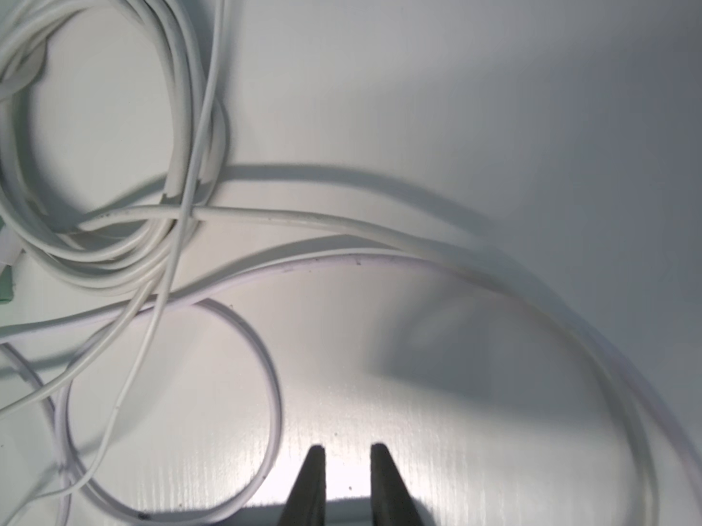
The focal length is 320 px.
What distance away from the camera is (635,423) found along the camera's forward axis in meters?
0.104

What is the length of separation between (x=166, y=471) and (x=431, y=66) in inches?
7.65

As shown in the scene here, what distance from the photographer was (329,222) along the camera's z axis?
12.4 cm

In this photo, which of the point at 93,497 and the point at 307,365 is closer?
the point at 307,365

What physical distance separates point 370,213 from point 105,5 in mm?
148

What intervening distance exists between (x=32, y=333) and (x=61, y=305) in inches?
0.90

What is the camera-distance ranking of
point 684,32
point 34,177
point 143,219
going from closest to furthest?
1. point 684,32
2. point 143,219
3. point 34,177

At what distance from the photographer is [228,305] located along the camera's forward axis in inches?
5.32

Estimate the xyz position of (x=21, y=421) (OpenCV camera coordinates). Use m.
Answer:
(-0.178, 0.080, 0.165)

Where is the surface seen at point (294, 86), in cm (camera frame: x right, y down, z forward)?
(-2.2, -6.4, 12.7)

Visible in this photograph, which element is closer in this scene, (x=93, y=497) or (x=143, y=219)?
(x=143, y=219)

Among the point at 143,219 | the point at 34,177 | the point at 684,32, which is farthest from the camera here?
the point at 34,177

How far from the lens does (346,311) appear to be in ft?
0.407

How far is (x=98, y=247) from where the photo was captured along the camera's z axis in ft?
0.485

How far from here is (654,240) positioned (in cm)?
10.3

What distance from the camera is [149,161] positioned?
5.56 inches

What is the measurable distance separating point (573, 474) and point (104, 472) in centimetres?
20.4

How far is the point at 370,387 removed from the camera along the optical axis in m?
0.122

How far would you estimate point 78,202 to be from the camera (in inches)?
5.92

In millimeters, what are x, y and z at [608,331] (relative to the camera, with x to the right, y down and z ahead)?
(82, 21, 106)

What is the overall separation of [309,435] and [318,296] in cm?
5.3

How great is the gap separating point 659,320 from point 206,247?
163mm
